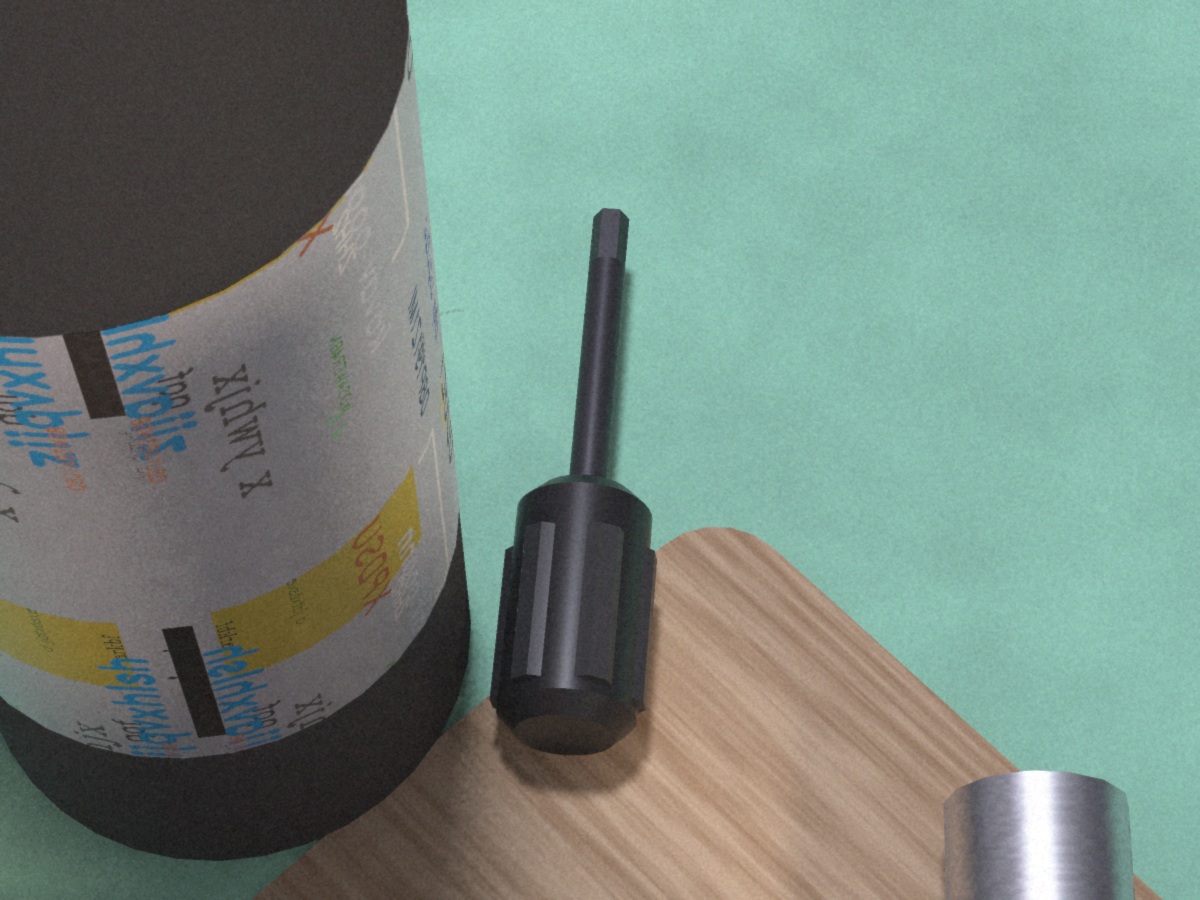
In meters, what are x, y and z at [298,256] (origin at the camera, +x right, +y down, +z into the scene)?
(-0.031, -0.020, 0.282)

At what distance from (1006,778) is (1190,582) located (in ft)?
0.205

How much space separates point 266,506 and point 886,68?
19.9 cm

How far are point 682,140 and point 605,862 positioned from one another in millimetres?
134

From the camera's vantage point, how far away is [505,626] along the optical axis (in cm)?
40.9

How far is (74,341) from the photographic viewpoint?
0.276 metres

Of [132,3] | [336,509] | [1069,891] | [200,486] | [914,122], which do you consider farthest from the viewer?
[914,122]

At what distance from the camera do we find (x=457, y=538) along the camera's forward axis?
1.279ft

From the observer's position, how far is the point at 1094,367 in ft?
1.471

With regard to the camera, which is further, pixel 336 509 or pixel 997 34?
pixel 997 34

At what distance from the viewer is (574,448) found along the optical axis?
42.5 cm

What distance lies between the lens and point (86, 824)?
16.00 inches

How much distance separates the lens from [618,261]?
1.447 feet

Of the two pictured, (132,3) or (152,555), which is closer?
(132,3)

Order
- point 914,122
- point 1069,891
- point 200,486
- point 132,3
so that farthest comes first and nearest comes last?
point 914,122 > point 1069,891 > point 200,486 > point 132,3

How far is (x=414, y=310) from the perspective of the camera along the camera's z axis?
1.054ft

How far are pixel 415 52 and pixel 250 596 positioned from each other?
0.172 meters

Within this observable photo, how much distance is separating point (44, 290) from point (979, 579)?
0.202 meters

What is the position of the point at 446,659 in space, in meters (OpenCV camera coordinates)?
(-0.023, 0.031, 0.401)

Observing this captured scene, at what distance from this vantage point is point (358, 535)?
34.0 cm

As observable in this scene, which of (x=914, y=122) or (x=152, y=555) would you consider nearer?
(x=152, y=555)

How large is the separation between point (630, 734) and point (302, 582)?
0.302 feet

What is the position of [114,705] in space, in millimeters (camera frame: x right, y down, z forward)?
(-64, 34, 356)
